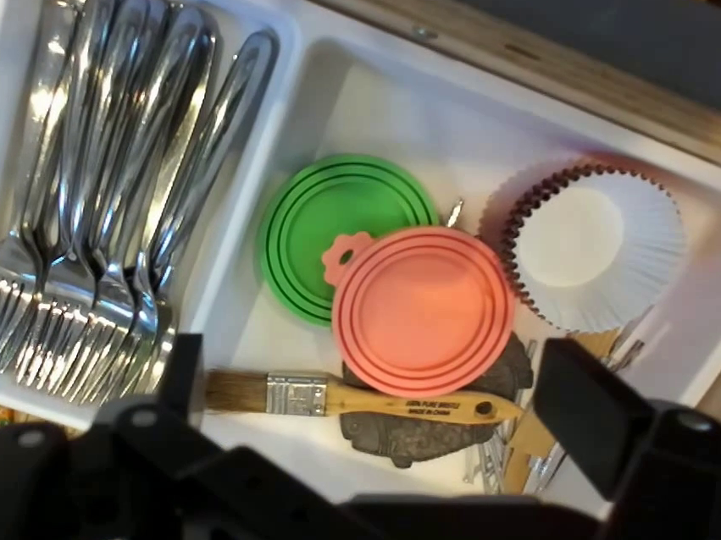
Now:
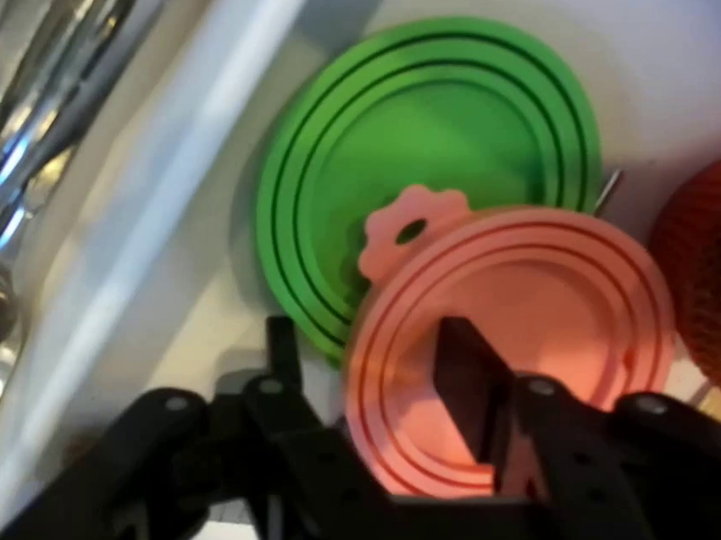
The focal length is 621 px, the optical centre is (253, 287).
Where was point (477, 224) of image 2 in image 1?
[378, 244]
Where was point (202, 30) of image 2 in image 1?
[233, 181]
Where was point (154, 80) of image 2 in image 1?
[218, 202]
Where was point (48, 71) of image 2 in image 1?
[174, 207]
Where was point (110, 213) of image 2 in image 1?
[205, 262]
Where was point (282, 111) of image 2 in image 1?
[277, 205]
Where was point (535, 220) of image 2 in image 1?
[408, 239]
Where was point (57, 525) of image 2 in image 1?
on the gripper
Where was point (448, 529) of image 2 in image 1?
on the gripper
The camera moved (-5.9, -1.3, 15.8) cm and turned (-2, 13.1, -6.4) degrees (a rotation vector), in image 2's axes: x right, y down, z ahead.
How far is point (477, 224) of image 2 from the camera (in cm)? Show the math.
In image 1: (378, 244)
Lens distortion: small
Corrected for the turn = (378, 244) rotated by (2, -13.1, 6.4) degrees = (240, 229)
Shift in x = 240 - 477 = -237 px
Pixels from centre = 240 - 253 = -13 px
Depth = (focal length · move right - pixels from centre · move ahead) / shift = (621 · (-5.9) - (-13) · 15.8) / (-237) = (-3663.9 - (-205.4)) / (-237) = -3458.5 / (-237) = 14.6 cm
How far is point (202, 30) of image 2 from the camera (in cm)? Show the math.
In image 1: (233, 181)
Lens distortion: small
Corrected for the turn = (233, 181) rotated by (2, -13.1, 6.4) degrees = (101, 145)
Shift in y = 145 - 30 = 115 px
Pixels from centre = 145 - 287 = -142 px
Depth = (focal length · move down - pixels from centre · move ahead) / shift = (621 · (-1.3) - (-142) · 15.8) / 115 = (-807.3 - (-2243.6)) / 115 = 1436.3 / 115 = 12.5 cm
